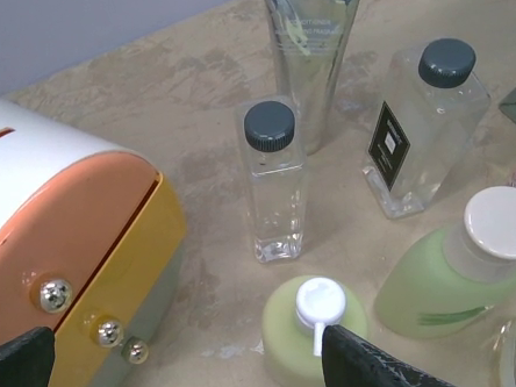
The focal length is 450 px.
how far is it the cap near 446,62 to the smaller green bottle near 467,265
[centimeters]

about 14.5 cm

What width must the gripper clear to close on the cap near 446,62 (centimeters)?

about 3.5 cm

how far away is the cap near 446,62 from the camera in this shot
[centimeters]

about 31.4 cm

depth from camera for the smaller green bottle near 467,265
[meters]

about 0.285 m

